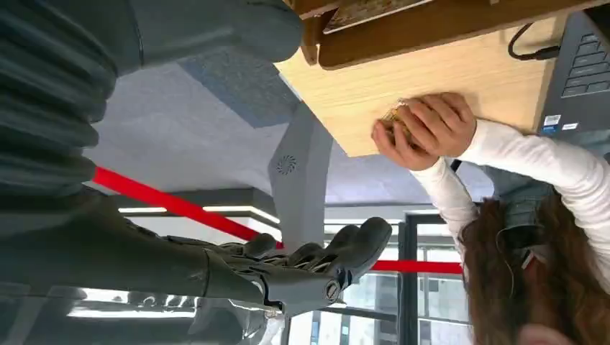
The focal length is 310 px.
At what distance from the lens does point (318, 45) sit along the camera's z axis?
0.664 feet

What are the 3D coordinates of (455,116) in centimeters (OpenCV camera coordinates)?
(21.4, -8.3, 44.2)

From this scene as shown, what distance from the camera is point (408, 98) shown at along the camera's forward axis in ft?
1.46

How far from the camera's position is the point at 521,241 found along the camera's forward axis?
71.3cm

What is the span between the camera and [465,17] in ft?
0.52

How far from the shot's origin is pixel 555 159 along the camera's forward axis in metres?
0.47

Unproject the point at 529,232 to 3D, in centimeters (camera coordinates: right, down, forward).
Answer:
(51.8, 13.4, 71.4)

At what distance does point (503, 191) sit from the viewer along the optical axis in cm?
79.4

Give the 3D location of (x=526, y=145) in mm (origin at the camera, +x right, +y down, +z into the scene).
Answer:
(337, -44, 470)

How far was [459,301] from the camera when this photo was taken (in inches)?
126.55

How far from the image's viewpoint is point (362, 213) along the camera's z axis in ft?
13.30

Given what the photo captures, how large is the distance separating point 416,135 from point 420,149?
0.05m

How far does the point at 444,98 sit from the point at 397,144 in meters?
0.11

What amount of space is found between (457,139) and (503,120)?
8.8 centimetres

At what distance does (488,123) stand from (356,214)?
12.100ft

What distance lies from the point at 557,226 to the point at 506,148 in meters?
0.35

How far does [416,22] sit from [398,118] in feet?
1.09

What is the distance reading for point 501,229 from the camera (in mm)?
732
